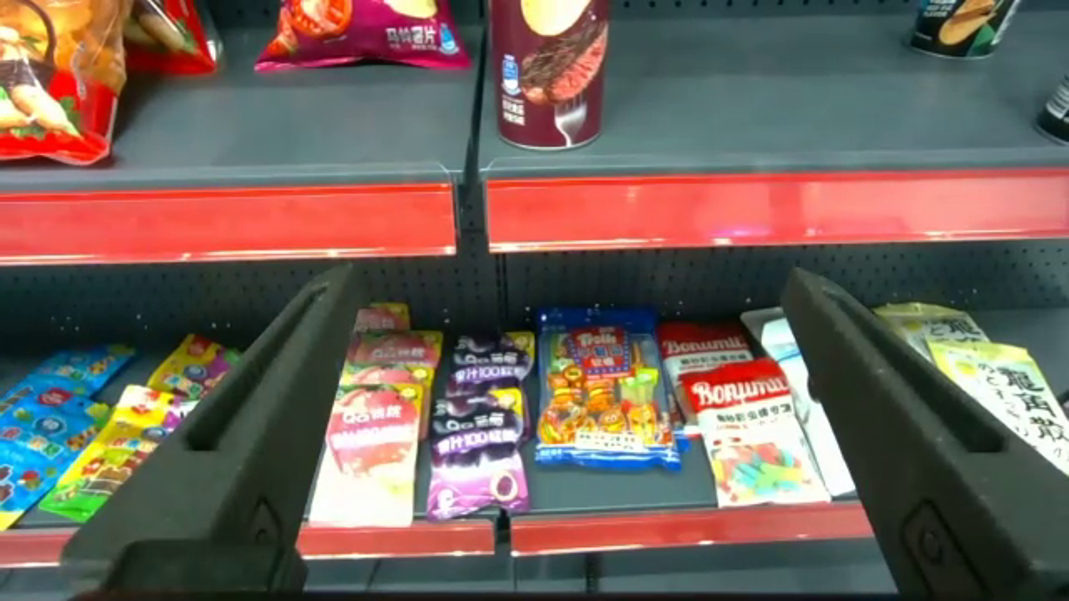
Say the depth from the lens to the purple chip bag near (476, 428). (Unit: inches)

25.1 in

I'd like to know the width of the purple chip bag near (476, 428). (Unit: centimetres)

9.5 cm

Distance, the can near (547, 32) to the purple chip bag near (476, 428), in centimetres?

46.6 cm

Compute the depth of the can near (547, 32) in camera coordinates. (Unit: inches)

10.8 in

